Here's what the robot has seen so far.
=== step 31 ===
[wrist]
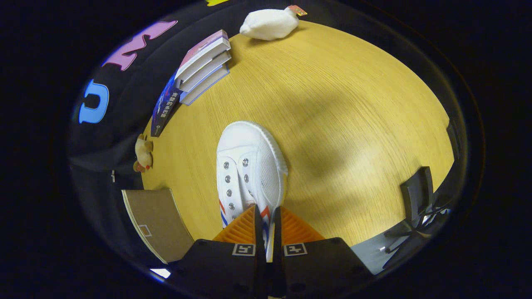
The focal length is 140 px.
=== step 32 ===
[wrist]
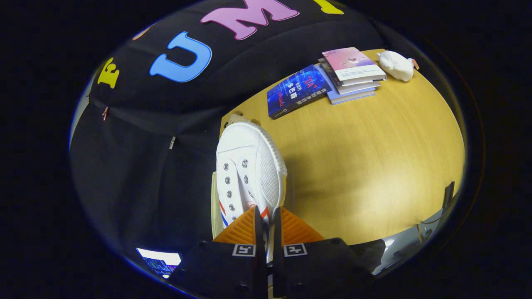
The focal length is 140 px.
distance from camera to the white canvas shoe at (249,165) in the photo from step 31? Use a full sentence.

The white canvas shoe at (249,165) in the photo from step 31 sits 146 millimetres from the camera.

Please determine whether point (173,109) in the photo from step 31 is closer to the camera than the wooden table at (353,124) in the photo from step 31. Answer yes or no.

No.

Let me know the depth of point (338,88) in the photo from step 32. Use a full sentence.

Point (338,88) in the photo from step 32 is at a depth of 337 millimetres.

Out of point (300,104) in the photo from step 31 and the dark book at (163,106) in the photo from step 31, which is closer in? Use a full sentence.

Depth-wise, of point (300,104) in the photo from step 31 and the dark book at (163,106) in the photo from step 31, the nearer is point (300,104) in the photo from step 31.

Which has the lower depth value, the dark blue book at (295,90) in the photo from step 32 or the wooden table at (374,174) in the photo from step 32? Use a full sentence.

In the depth comparison of the dark blue book at (295,90) in the photo from step 32 and the wooden table at (374,174) in the photo from step 32, the closer one is the wooden table.

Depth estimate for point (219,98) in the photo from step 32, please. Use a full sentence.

Along the camera's viewing axis, point (219,98) in the photo from step 32 is 755 millimetres out.

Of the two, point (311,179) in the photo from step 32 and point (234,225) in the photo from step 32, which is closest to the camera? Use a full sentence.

When point (311,179) in the photo from step 32 and point (234,225) in the photo from step 32 are compared by distance to the camera, the closer is point (234,225) in the photo from step 32.

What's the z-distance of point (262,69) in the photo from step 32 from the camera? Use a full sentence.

Along the camera's viewing axis, point (262,69) in the photo from step 32 is 576 millimetres out.

